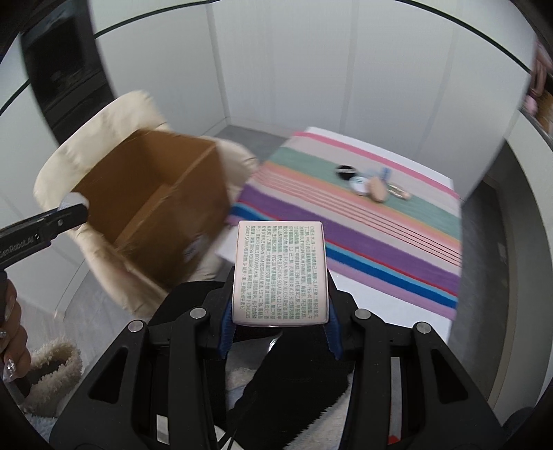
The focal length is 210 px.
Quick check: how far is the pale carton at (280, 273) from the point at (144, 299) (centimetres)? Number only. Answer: 39
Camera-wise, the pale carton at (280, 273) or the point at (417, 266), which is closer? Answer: pale carton at (280, 273)
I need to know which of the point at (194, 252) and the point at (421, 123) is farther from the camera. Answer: point at (421, 123)
